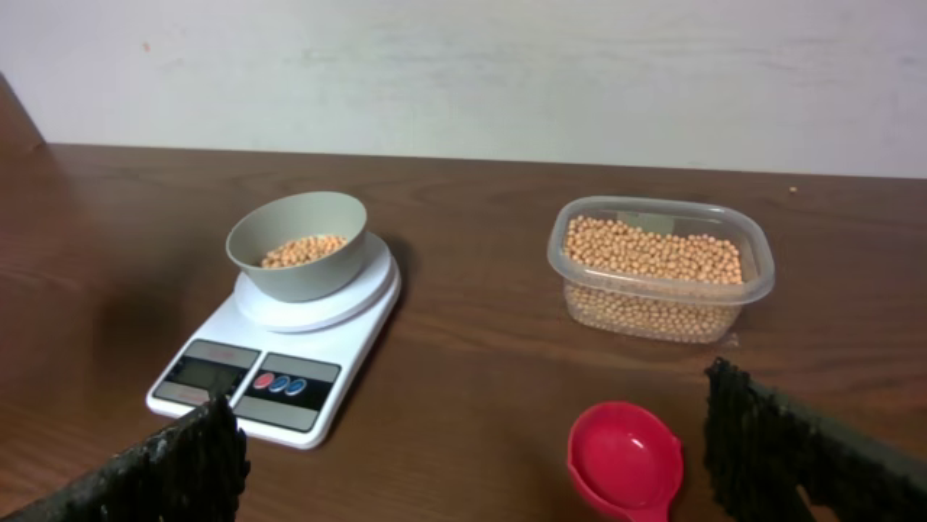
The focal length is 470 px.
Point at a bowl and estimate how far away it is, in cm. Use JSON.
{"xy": [297, 216], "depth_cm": 45.0}
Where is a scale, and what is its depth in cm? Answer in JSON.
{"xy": [275, 353], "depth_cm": 37.2}
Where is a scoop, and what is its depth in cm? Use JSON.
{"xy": [626, 448], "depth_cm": 29.4}
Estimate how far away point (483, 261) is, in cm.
48.1
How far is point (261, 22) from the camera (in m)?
0.642
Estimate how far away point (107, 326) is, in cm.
44.9
